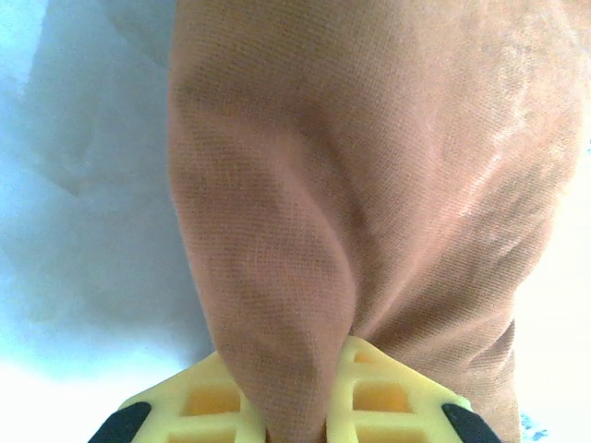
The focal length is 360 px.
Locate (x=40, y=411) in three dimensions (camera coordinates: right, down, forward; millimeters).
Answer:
(-70, 51, 98)

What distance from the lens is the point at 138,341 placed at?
11.6cm

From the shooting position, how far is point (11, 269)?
8.7 centimetres

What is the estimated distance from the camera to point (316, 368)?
0.07 meters

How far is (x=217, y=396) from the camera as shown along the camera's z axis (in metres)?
0.07

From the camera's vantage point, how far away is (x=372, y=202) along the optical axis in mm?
99

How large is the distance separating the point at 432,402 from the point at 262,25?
0.09 m

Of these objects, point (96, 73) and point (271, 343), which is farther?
point (96, 73)

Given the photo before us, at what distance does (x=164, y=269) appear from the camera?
0.386 feet

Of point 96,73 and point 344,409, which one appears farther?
point 96,73

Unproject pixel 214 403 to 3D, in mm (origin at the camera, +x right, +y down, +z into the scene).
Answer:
(-16, 36, 72)

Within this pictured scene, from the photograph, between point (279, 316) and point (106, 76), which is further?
point (106, 76)

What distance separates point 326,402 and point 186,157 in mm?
55

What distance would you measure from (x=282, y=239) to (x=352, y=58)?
1.90 inches

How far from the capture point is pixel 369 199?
3.88 inches

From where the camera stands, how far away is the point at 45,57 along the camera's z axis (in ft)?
0.27

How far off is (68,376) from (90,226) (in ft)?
0.14
